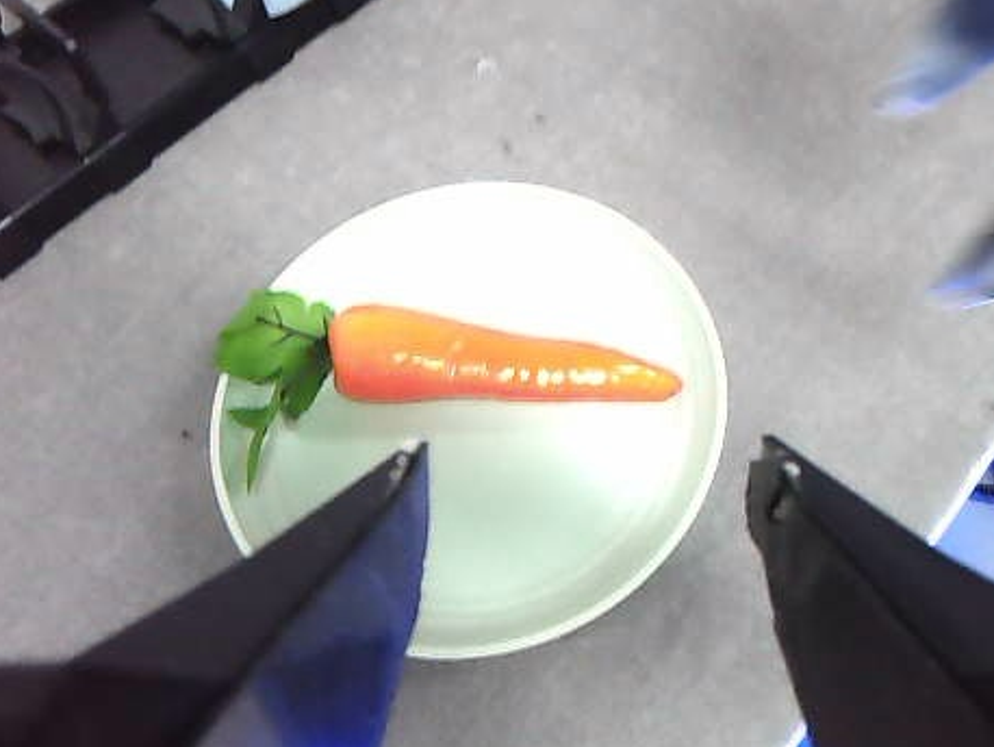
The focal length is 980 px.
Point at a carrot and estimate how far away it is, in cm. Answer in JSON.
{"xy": [391, 352], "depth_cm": 39.3}
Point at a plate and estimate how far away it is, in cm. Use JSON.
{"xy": [565, 500], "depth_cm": 38.6}
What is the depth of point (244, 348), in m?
0.397
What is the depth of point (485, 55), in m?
0.518
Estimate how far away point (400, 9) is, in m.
0.540
